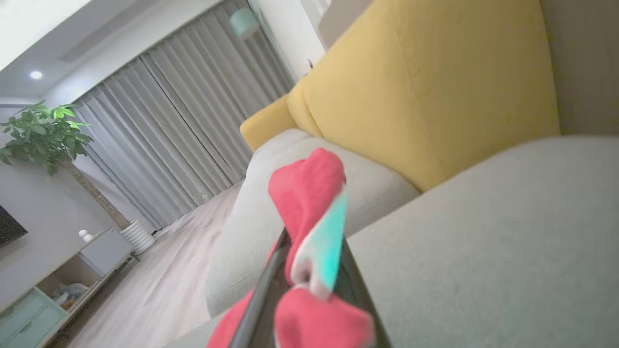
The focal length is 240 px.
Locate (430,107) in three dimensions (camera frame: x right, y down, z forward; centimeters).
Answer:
(21.6, -15.7, 42.9)

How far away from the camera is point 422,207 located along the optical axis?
13.51 inches

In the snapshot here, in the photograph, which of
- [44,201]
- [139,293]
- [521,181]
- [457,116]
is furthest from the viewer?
[44,201]

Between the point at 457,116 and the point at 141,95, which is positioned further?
the point at 141,95

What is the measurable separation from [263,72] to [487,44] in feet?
11.007

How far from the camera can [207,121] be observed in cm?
333.5

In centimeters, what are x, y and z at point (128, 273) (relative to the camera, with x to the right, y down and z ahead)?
(-193.2, 84.4, 249.2)

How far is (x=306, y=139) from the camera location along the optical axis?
1454mm

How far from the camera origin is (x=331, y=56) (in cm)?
73.7

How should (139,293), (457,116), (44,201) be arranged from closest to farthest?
1. (457,116)
2. (139,293)
3. (44,201)

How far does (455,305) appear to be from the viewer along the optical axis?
0.199 metres

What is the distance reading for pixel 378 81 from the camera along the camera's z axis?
1.591 ft

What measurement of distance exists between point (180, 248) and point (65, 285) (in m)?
1.042

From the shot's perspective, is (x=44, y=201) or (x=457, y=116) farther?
(x=44, y=201)

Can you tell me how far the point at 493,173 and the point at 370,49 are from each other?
32.1 centimetres

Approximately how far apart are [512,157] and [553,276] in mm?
233

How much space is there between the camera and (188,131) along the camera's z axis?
3328 millimetres

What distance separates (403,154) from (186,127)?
11.398 feet

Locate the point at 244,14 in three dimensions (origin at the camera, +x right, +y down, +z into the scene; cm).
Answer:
(-72.2, -197.5, 257.5)

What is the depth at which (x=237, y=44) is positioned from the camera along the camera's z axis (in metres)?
3.121

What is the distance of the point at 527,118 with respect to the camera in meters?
0.443

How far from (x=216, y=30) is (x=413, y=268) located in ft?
12.413

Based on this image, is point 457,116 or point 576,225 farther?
point 457,116
